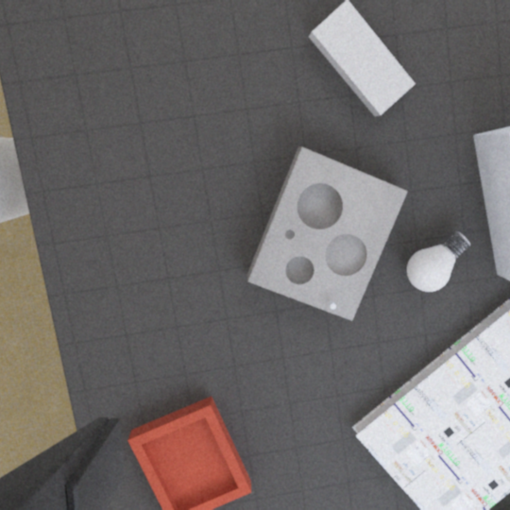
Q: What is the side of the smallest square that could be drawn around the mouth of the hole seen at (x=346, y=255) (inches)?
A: 1.3
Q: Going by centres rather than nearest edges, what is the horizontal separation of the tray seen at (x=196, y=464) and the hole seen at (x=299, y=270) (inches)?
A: 7.3
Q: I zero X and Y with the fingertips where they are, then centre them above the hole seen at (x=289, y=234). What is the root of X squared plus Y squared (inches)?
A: 0.7
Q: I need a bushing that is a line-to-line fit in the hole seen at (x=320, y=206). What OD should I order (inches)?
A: 1.4
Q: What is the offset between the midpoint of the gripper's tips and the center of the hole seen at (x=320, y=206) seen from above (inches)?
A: 1.7
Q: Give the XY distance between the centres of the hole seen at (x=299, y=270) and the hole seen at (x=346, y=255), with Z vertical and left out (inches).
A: 1.5
